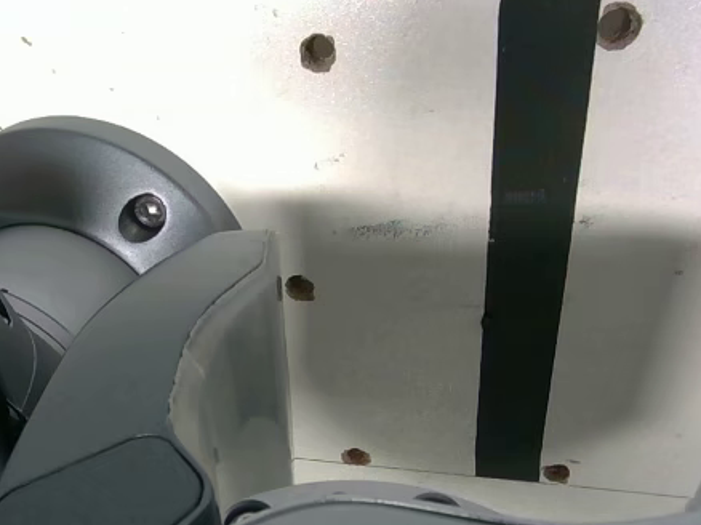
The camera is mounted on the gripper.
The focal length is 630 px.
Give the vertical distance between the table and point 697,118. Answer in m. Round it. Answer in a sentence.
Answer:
Its height is 0.00 m.
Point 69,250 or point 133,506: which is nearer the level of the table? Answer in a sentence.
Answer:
It's point 69,250.
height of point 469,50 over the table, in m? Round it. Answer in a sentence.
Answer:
Its height is 0.00 m.
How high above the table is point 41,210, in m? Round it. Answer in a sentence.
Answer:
Its height is 0.02 m.
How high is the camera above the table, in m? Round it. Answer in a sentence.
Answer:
The camera is at 0.15 m.
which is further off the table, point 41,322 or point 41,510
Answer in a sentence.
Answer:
It's point 41,510.
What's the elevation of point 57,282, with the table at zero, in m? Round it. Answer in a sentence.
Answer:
It's 0.04 m up.
